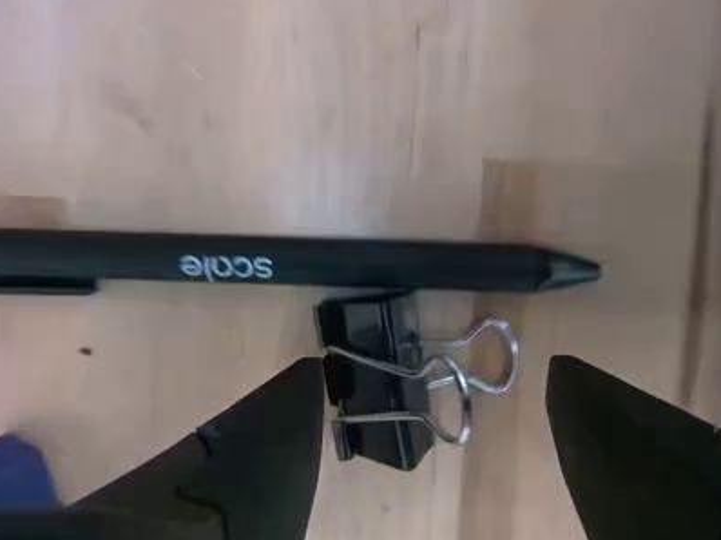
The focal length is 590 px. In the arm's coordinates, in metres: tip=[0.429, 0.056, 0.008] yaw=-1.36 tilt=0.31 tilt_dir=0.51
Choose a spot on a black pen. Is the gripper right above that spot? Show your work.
Black pen: pixel (252, 263)
Going straight down, the gripper lands at: (450, 374)
Error right in the image ~ -0.038 m
Error up in the image ~ 0.022 m
Image right, in the arm's axes = (cos(yaw), sin(yaw)) = (cos(-1.36), sin(-1.36)) = (0.209, -0.978)
Image up, in the arm's axes = (-sin(yaw), cos(yaw)) = (0.978, 0.209)
Move = error right * image right + error up * image up = -0.038 * (0.209, -0.978) + 0.022 * (0.978, 0.209) = (0.014, 0.042) m
Goal = tip + move = (0.429, 0.056) + (0.014, 0.042) = (0.443, 0.098) m
Distance to move = sqrt(0.014**2 + 0.042**2) = 0.044 m
Lined up (within 0.02 m)? 0.044 >= 0.02, so no
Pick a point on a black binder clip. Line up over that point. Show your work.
Black binder clip: pixel (392, 405)
Going straight down, the gripper lands at: (450, 374)
Error right in the image ~ -0.011 m
Error up in the image ~ -0.005 m
Image right, in the arm's axes = (cos(yaw), sin(yaw)) = (cos(-1.36), sin(-1.36)) = (0.209, -0.978)
Image up, in the arm's axes = (-sin(yaw), cos(yaw)) = (0.978, 0.209)
Move = error right * image right + error up * image up = -0.011 * (0.209, -0.978) + (-0.005) * (0.978, 0.209) = (-0.007, 0.010) m
Goal = tip + move = (0.429, 0.056) + (-0.007, 0.010) = (0.422, 0.066) m
Distance to move = sqrt((-0.007)**2 + 0.010**2) = 0.012 m
Lined up already (within 0.02 m)? 0.012 < 0.02, so yes
